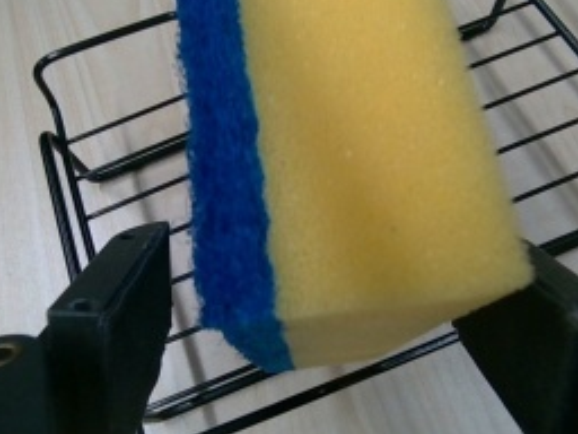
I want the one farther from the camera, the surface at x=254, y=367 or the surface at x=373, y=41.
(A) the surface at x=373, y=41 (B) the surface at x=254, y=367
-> B
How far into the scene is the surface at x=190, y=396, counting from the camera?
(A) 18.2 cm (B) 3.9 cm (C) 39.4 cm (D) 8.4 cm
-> A
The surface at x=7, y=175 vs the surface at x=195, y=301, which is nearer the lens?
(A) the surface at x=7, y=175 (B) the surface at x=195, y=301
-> B
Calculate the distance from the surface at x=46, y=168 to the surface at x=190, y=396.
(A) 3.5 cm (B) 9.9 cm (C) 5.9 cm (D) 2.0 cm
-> B
